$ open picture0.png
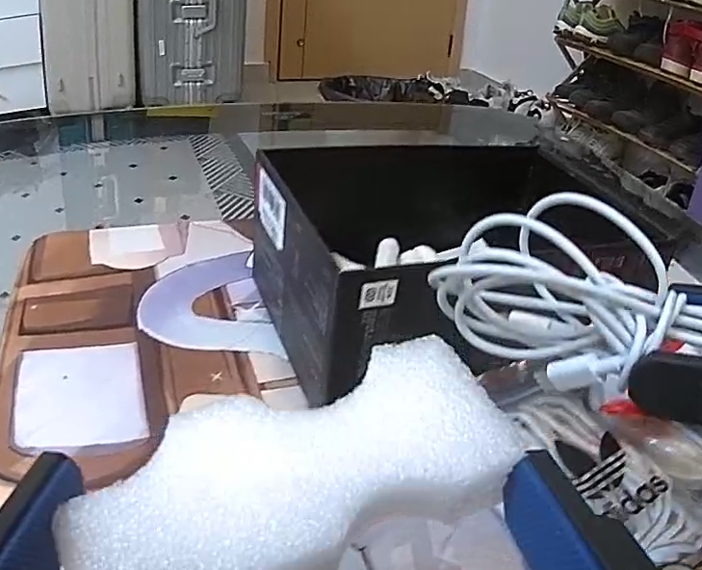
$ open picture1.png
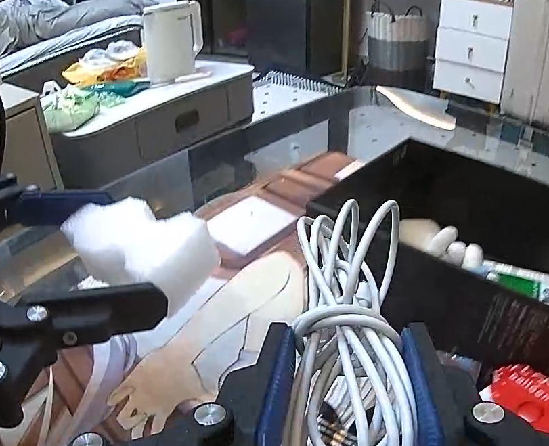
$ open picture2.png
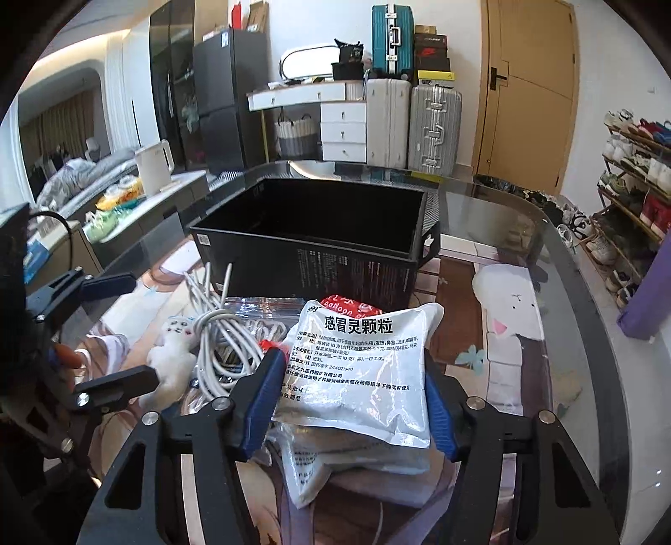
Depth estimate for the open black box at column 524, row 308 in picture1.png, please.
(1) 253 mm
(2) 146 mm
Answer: 2
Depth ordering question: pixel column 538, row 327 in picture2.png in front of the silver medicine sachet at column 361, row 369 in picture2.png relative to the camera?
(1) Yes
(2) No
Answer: 2
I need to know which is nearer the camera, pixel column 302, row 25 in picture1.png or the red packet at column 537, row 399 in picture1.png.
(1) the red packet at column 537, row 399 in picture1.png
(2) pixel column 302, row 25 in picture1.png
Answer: 1
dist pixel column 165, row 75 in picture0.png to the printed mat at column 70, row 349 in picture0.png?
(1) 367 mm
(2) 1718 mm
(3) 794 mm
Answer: 2
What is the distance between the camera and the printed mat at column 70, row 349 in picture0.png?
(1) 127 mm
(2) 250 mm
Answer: 2
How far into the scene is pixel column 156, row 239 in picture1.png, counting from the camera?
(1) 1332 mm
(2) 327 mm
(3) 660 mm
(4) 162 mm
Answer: 4
